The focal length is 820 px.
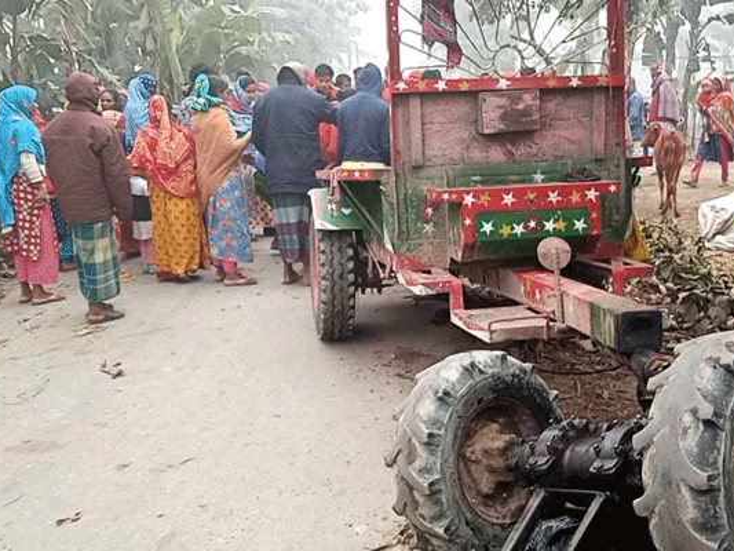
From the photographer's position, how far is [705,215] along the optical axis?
9020 millimetres

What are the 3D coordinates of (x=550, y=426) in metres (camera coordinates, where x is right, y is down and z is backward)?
(0.58, 0.48, -2.61)

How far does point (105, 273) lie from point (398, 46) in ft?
10.7

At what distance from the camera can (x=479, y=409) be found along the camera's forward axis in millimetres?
2618

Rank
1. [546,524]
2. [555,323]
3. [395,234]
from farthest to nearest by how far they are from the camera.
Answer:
1. [395,234]
2. [555,323]
3. [546,524]

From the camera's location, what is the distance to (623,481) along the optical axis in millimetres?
2125

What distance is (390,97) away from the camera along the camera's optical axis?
4479 mm

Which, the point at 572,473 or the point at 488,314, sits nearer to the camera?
the point at 572,473

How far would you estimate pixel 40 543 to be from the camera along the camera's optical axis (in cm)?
324

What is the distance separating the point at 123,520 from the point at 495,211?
7.29 ft

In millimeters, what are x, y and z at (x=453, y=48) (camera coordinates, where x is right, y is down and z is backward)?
(589, -1537, -5577)

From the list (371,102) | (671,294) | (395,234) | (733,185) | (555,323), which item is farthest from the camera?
(733,185)

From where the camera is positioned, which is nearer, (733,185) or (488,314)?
(488,314)

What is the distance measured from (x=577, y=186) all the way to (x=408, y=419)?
6.72 ft

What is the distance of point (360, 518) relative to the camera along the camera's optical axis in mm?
3243

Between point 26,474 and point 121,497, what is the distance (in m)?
0.63

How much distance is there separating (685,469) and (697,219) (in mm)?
9456

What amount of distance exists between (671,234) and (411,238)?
14.8 feet

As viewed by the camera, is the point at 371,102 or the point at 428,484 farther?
the point at 371,102

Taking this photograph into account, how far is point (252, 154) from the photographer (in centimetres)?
865

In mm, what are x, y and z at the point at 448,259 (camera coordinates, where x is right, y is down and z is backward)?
(454, -89, -4589)

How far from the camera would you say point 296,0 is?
5142 centimetres

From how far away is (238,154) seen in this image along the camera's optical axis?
7971 millimetres
